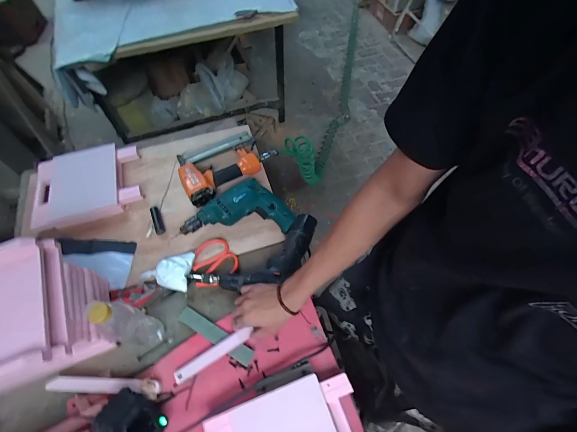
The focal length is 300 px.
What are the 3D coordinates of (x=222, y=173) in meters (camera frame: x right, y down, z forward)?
(-0.164, -0.106, 0.748)

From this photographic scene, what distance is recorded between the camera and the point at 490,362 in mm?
308

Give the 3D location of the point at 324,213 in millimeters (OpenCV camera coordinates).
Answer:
(183, -13, 1527)

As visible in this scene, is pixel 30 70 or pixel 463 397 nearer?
pixel 463 397

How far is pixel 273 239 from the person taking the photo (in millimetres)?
690

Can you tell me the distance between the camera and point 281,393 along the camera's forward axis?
19.90 inches

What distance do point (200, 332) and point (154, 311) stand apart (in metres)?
0.116

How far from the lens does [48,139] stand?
4.886ft

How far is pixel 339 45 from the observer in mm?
2328

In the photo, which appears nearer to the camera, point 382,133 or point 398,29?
point 382,133

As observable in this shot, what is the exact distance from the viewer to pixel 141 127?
1.501 m

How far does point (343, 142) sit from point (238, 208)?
1.260 meters

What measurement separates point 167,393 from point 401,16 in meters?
2.578

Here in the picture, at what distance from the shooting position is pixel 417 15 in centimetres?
216.6

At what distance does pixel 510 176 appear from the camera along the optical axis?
218 mm

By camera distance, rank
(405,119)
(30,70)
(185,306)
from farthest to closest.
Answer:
(30,70), (185,306), (405,119)

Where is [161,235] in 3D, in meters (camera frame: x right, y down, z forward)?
(-0.296, 0.045, 0.694)

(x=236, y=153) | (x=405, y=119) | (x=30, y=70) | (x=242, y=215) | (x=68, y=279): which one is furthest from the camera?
(x=30, y=70)

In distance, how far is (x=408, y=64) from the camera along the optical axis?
2.065 meters

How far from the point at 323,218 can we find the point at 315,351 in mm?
974

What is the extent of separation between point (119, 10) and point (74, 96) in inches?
15.22

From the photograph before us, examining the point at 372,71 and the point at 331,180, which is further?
the point at 372,71

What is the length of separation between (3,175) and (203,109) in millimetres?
951
